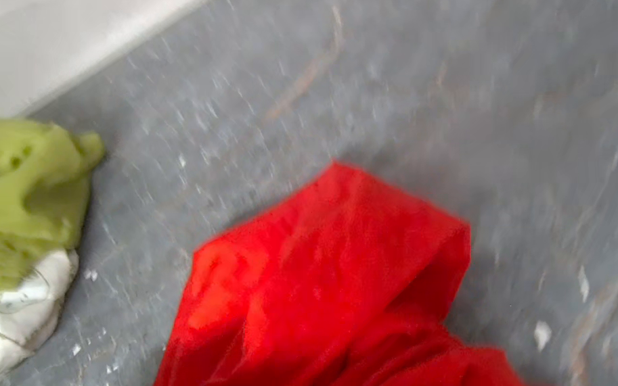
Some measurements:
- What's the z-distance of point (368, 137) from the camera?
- That's 317 millimeters.
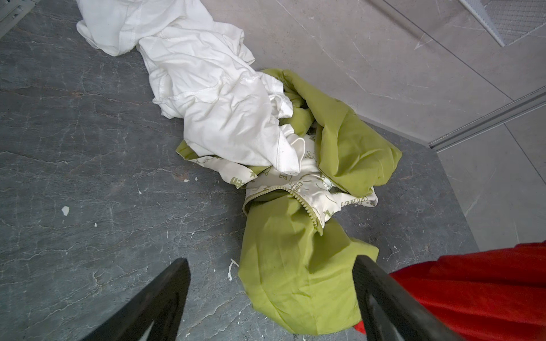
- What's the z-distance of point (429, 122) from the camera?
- That's 661 millimeters.
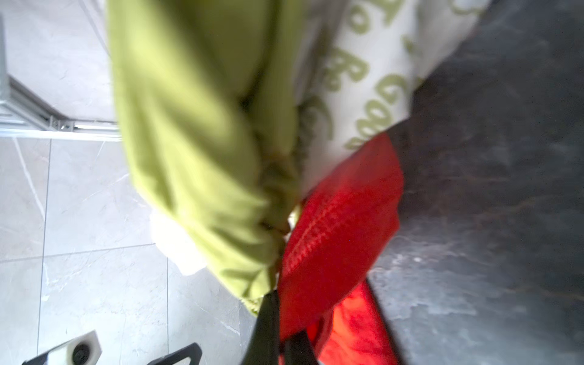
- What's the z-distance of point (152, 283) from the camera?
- That's 543 millimeters.
